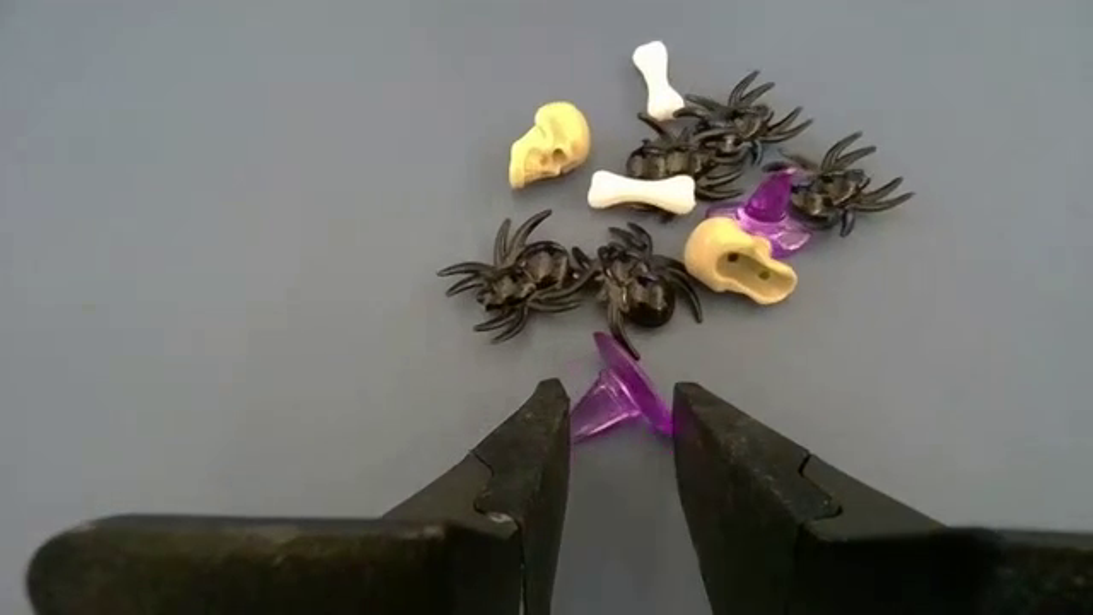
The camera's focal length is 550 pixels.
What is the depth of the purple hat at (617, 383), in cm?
11.4
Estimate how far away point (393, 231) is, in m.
0.130
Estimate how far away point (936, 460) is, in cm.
10.8
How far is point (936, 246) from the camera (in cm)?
12.8
